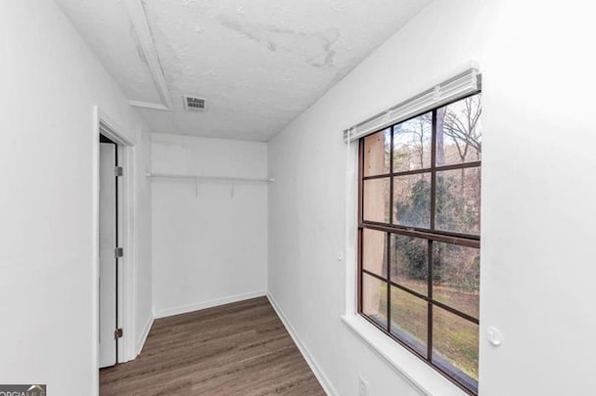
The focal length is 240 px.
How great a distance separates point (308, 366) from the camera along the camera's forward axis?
2236 mm

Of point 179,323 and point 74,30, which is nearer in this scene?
point 74,30

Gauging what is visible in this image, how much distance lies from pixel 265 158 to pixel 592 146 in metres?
3.41

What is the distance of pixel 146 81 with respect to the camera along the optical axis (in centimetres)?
181

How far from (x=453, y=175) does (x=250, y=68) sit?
4.56ft

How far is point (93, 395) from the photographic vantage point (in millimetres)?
1472

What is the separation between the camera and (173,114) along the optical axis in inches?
98.8

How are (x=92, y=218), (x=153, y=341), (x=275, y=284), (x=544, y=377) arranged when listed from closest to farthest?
(x=544, y=377), (x=92, y=218), (x=153, y=341), (x=275, y=284)

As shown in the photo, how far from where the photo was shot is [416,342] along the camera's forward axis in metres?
1.33

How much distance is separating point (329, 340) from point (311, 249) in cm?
75

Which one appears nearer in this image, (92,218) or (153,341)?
(92,218)

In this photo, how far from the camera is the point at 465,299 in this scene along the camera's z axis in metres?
1.07

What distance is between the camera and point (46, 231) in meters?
1.04

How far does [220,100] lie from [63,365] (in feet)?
6.49

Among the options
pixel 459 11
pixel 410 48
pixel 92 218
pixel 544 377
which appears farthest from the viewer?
pixel 92 218

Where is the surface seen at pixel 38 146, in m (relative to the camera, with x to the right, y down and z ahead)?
(-1.07, -0.21, 1.00)

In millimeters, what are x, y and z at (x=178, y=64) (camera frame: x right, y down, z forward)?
(-768, -863, 1551)

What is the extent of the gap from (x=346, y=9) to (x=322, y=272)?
1784mm

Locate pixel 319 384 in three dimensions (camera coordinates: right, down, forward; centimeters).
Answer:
(18, 155, 201)

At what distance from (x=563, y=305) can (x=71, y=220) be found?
2007 mm

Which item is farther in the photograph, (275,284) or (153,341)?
(275,284)

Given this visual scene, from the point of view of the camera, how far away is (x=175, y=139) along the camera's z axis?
3249 millimetres

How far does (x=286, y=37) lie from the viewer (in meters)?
1.29
